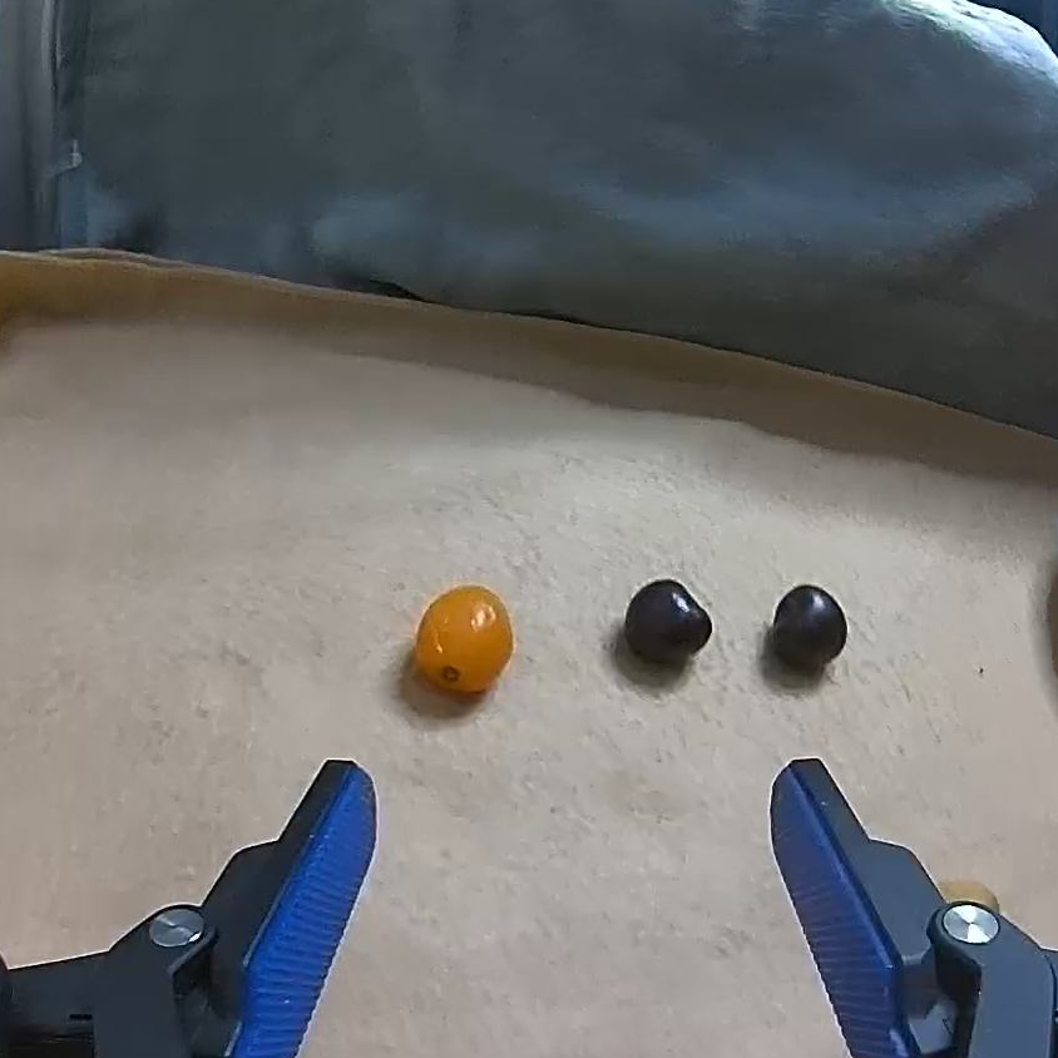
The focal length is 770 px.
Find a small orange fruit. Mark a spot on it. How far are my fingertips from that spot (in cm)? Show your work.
Where the fingertips would meet: at (573, 774), depth: about 13.1 cm
Small orange fruit: at (463, 638), depth: about 18.6 cm
Forward = object depth - fingertip depth = 18.6 - 13.1 = 5.5 cm
Right of the fingertips: about -2.7 cm
Down from the fingertips: about -1.9 cm
Total distance = sqrt(forward^2 + right^2 + down^2) = sqrt(5.5^2 + (-2.7)^2 + (-1.9)^2) = 6.4 cm
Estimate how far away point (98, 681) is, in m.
0.16
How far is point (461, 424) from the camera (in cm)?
26.1
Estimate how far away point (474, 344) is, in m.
0.29
